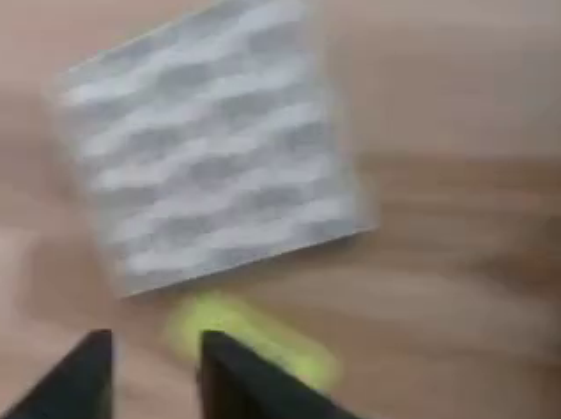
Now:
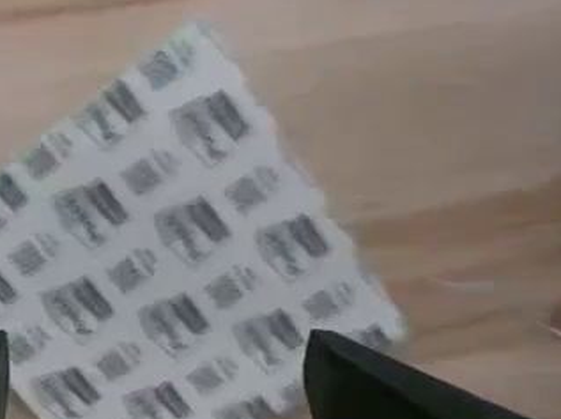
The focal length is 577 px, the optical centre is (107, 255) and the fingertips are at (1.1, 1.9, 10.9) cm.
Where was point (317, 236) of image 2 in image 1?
[322, 140]
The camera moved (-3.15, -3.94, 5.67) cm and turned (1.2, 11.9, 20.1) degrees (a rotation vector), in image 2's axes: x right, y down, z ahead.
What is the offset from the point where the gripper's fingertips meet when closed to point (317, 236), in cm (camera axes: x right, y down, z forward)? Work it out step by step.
In image 1: (322, 140)
Lens distortion: small
Without the rotation = (322, 140) rotated by (-1.2, -11.9, -20.1) degrees = (148, 114)
Shift in x = 148 - 317 = -169 px
Pixels from centre = 148 - 107 = 41 px
Depth = (focal length * move right - pixels from centre * move ahead) / shift = (577 * (-3.15) - 41 * 5.67) / (-169) = (-1817.55 - 232.47) / (-169) = -2050.02 / (-169) = 12.1 cm
Right of the camera = (x - centre x) * depth / focal length = (317 - 107) * 12.1 / 577 = 4.4 cm
Down from the camera = (y - centre y) * depth / focal length = (236 - 255) * 12.1 / 577 = -0.4 cm
From the fingertips = (right, down, depth) - fingertips = (4.4, -0.4, 12.1) - (1.1, 1.9, 10.9) = (3.3, -2.3, 1.2) cm
Is that point where the fingertips would close? no
